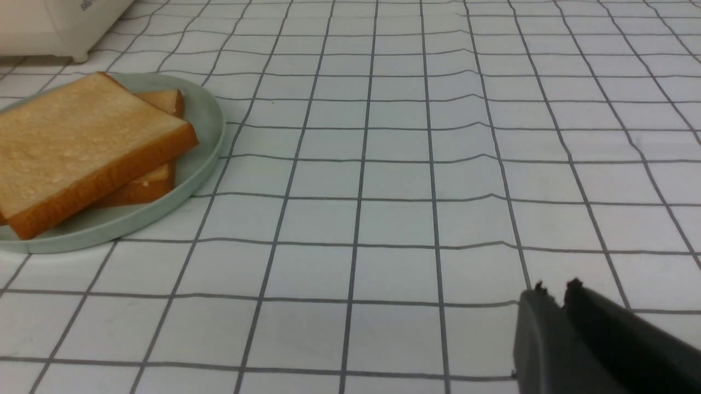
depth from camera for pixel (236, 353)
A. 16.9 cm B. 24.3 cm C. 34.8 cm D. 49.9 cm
B
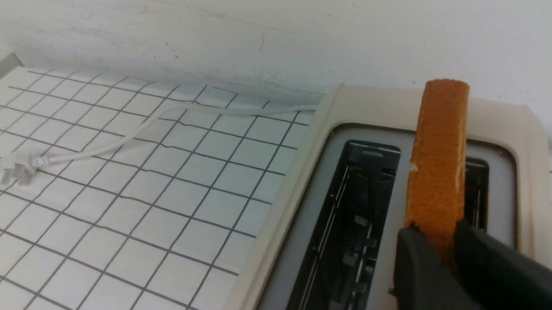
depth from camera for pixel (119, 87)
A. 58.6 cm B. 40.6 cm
A
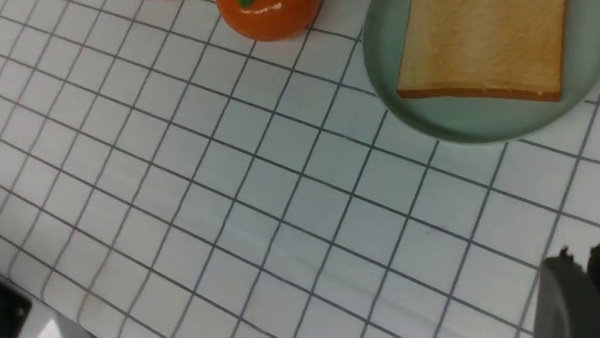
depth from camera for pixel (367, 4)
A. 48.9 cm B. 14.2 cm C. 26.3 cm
A
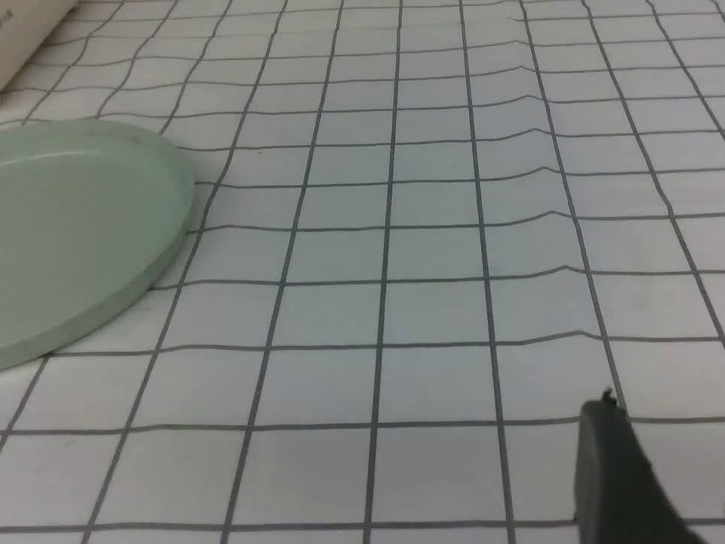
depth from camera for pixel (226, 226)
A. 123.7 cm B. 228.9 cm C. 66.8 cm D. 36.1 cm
D
